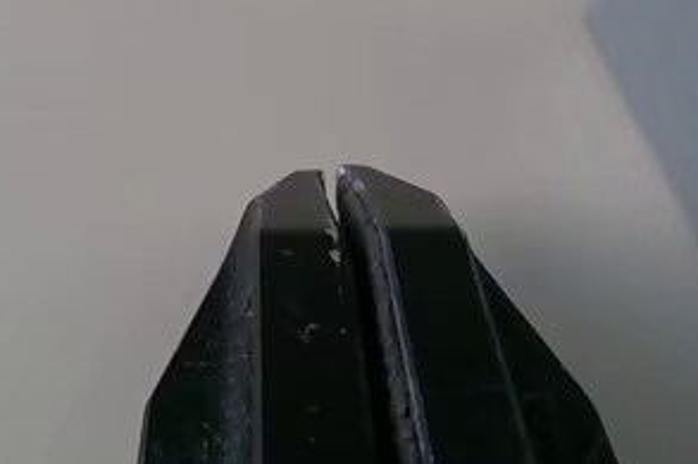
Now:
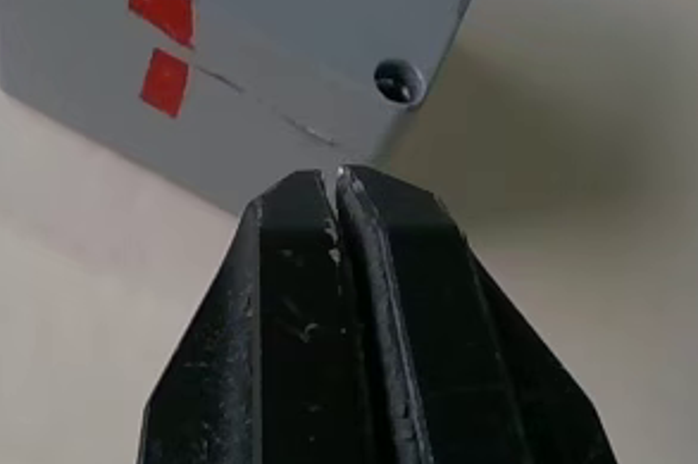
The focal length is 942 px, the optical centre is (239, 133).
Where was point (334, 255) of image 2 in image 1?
on the gripper
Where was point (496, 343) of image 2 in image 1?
on the gripper
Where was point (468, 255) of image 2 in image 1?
on the gripper
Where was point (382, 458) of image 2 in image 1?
on the gripper
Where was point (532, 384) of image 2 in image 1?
on the gripper
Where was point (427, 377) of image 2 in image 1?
on the gripper
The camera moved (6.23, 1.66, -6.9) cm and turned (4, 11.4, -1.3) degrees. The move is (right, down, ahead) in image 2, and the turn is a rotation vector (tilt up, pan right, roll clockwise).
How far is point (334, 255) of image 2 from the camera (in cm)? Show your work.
In image 1: it moves with the camera, so can't triangulate
Depth by eye ≈ 7.4 cm
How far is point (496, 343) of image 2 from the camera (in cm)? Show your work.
In image 1: it moves with the camera, so can't triangulate
Depth by eye ≈ 6.6 cm
